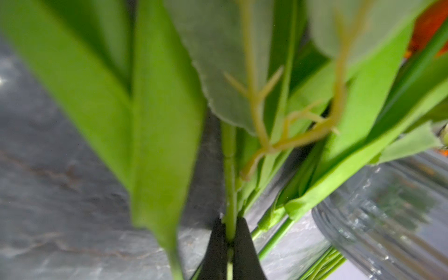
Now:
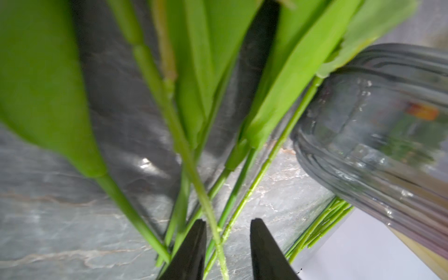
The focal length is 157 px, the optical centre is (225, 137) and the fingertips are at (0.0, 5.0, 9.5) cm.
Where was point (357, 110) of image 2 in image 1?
[361, 188]
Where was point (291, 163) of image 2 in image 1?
[304, 217]
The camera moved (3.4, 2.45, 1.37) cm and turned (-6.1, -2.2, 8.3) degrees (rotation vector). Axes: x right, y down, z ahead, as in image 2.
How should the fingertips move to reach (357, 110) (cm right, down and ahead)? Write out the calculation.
Same point in image 1: (361, 188)
Lens distortion: small, but non-square pixels can throw off triangulation
Depth ≈ 9.0 cm
Right of the camera = (x − centre x) × depth / focal length = (357 − 225) × 9.0 / 157 = 7.6 cm
Down from the camera = (y − centre y) × depth / focal length = (110 − 137) × 9.0 / 157 = -1.5 cm
Offset = (right, down, depth) − fingertips = (7.6, -1.5, 9.0) − (0.0, 5.0, 9.5) = (7.6, -6.5, -0.5) cm
If I closed now, would that point be between the fingertips? no
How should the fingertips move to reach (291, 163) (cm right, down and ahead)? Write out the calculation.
Same point in image 1: (304, 217)
Lens distortion: small
Corrected for the turn = (304, 217) rotated by (6.1, 2.2, -8.3) degrees = (317, 186)
Disparity in x = 317 − 291 = 26 px
Pixels from centre = 317 − 225 = 92 px
Depth = (focal length × move right − pixels from centre × move ahead) / disparity = (157 × 3.4 − 92 × 1.37) / 26 = (533.8 − 126.04) / 26 = 407.76 / 26 = 15.7 cm
Right of the camera ≈ 6.6 cm
Down from the camera ≈ 2.4 cm
Offset = (right, down, depth) − fingertips = (6.6, 2.4, 15.7) − (0.0, 5.0, 9.5) = (6.6, -2.6, 6.2) cm
If I closed now, would that point be between the fingertips? no
